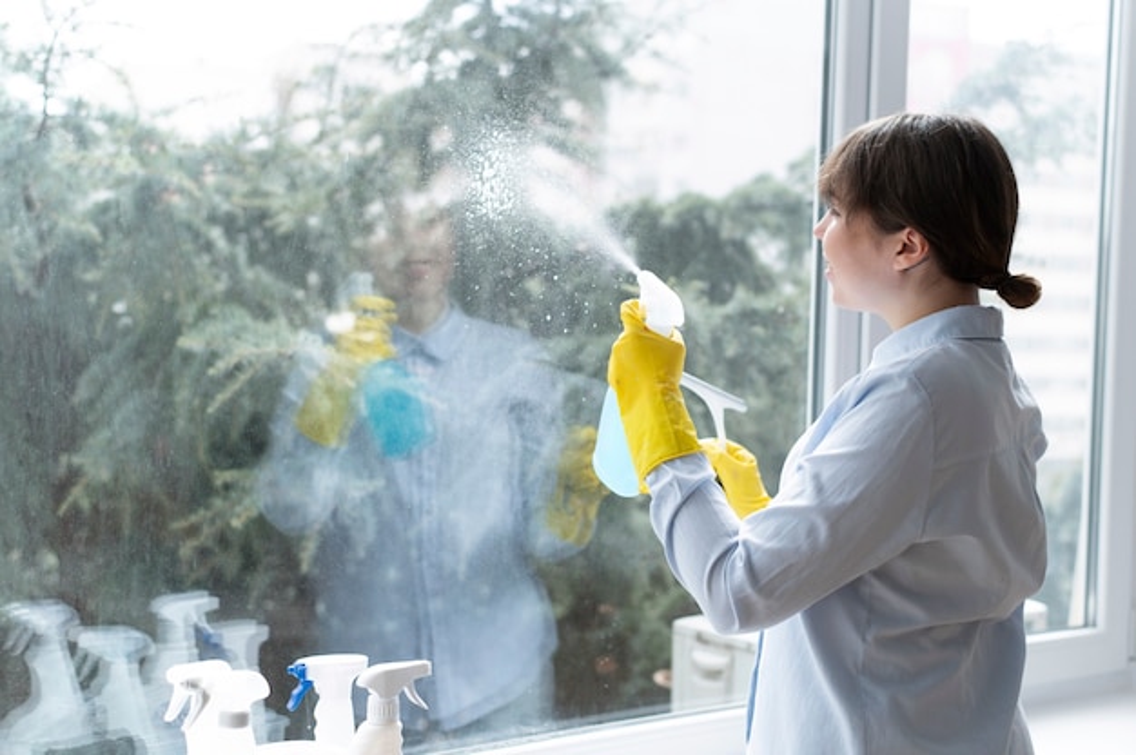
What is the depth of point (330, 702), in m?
1.307
